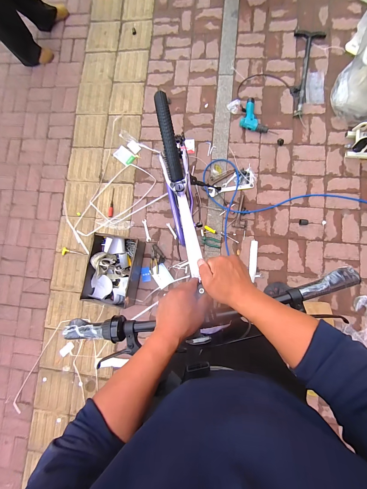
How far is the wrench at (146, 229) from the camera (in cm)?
141.8
